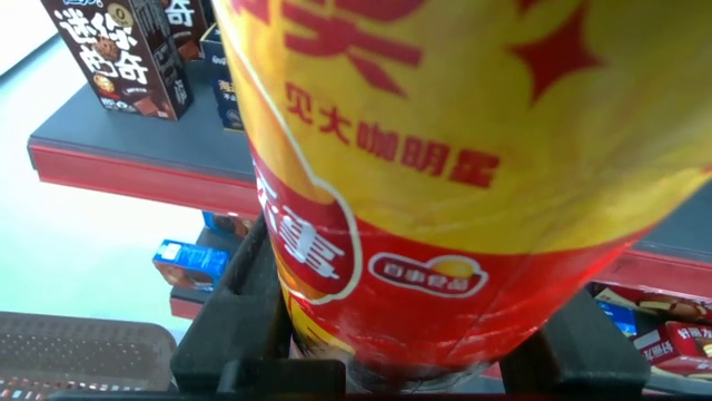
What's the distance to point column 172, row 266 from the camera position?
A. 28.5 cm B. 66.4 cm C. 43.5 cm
B
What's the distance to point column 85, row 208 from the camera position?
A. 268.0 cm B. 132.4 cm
B
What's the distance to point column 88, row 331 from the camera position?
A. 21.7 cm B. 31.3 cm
B
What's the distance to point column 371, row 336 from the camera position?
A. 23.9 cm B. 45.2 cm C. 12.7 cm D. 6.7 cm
D
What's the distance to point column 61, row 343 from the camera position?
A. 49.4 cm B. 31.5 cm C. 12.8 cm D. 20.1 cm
B
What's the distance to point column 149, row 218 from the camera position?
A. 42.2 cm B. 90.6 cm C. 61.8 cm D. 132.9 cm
D
